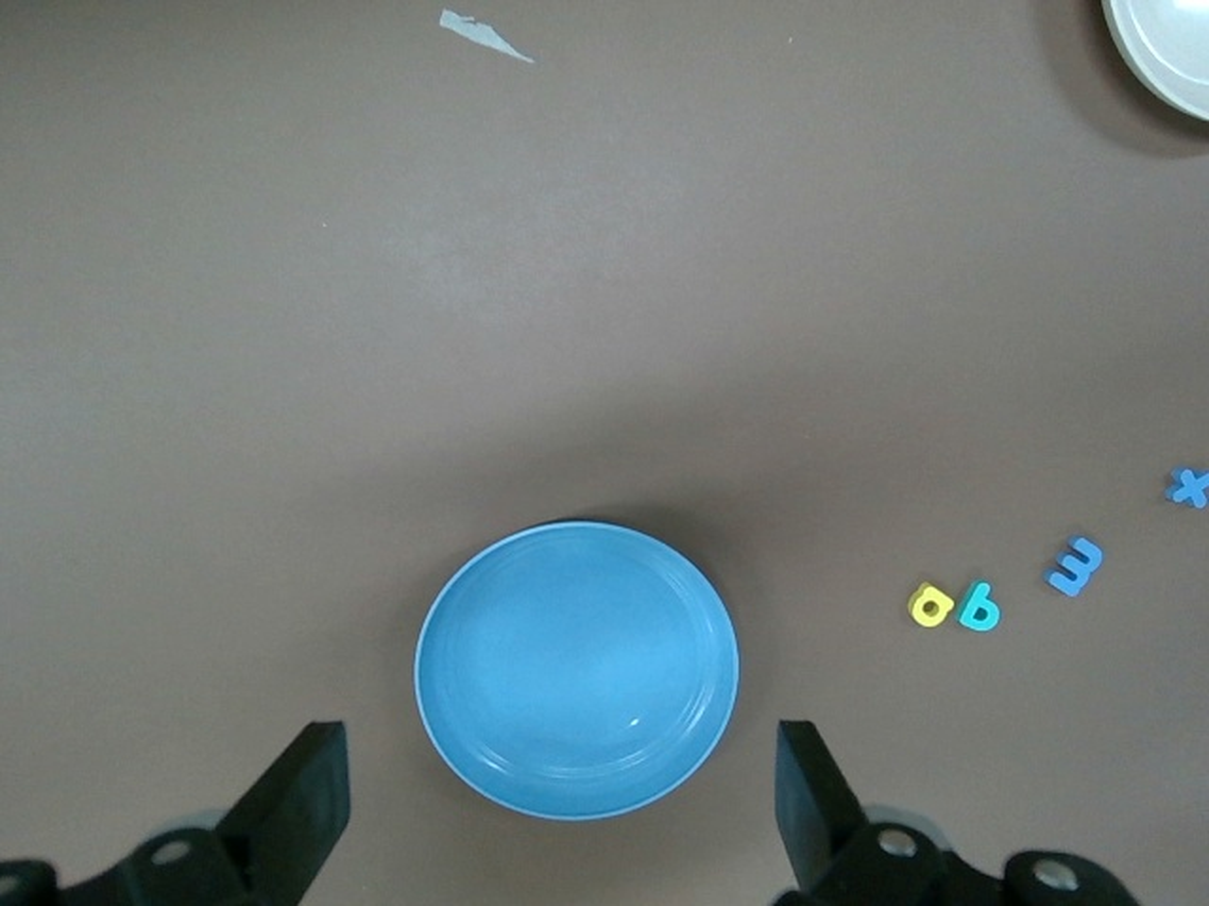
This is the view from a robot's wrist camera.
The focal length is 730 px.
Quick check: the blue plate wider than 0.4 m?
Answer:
no
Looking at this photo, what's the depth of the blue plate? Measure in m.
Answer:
0.465 m or so.
